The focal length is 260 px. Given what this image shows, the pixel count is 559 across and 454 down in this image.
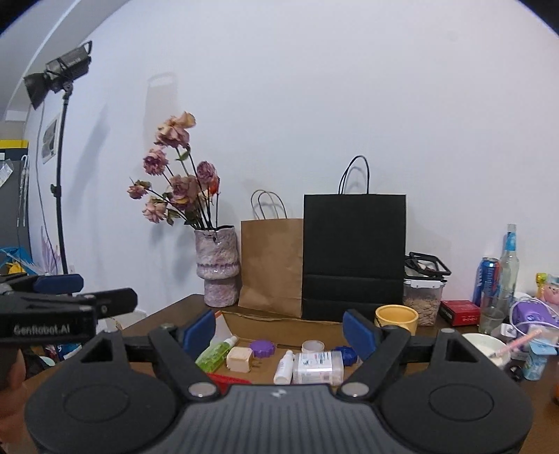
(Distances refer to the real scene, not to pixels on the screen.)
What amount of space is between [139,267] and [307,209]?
828 mm

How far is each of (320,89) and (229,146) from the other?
344 mm

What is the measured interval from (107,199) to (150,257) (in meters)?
0.43

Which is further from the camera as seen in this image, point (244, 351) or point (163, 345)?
point (244, 351)

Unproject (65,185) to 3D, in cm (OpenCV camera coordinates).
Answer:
(-143.2, -43.9, 124.3)

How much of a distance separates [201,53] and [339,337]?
1.08 meters

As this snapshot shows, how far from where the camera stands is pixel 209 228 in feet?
2.45

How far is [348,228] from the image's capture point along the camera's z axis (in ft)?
1.99

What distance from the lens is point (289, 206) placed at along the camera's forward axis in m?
0.76

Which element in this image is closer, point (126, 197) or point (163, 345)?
point (163, 345)

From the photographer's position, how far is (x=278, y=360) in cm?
49.0

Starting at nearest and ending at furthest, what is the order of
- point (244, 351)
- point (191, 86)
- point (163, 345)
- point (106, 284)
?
1. point (163, 345)
2. point (244, 351)
3. point (191, 86)
4. point (106, 284)

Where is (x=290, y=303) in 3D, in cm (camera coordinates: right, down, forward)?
(2.6, 14.3, 70.8)

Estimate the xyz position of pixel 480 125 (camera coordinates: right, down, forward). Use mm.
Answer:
(571, -361, 511)

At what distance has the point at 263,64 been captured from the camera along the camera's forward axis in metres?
0.70

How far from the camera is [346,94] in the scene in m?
0.64

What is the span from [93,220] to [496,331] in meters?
1.71

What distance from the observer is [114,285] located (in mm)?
1151

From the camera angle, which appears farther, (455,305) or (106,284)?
(106,284)

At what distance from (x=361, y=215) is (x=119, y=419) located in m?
0.61

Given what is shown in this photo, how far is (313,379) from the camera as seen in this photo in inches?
15.24

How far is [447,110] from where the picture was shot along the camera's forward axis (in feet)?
1.78

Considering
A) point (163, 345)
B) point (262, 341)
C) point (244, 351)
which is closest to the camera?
point (163, 345)
